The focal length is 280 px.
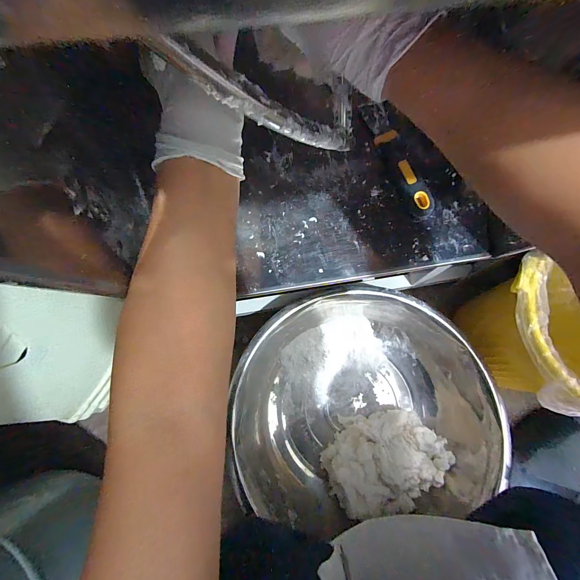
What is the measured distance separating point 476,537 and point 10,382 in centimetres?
57.0

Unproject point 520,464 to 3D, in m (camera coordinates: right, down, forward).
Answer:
(0.515, 0.389, 0.606)

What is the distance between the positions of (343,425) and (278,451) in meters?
0.15

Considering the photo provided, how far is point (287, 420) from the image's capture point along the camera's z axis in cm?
58.6

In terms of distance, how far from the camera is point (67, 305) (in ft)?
1.35

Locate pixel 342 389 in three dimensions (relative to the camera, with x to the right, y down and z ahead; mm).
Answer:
(116, 218, 606)

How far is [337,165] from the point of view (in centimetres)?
34.7

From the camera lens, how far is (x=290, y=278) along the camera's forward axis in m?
0.33

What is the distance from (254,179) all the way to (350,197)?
0.12 metres

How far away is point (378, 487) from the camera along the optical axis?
0.48 m

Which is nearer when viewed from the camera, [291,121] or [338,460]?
[291,121]

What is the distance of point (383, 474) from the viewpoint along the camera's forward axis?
1.588ft

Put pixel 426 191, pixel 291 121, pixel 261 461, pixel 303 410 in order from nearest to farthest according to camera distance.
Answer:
pixel 291 121, pixel 426 191, pixel 261 461, pixel 303 410

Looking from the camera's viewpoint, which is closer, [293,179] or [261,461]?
[293,179]

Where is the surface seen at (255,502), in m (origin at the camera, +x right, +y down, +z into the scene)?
(-0.054, 0.337, 0.436)

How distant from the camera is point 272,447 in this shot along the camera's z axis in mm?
518

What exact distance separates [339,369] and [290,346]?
0.12m

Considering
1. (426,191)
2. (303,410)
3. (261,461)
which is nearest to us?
(426,191)

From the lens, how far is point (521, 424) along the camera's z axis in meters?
0.60

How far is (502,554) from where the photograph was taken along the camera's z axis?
0.26 metres

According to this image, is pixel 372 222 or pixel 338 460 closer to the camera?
pixel 372 222

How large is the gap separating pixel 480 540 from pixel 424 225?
1.120 feet

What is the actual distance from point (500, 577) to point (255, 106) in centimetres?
45.3
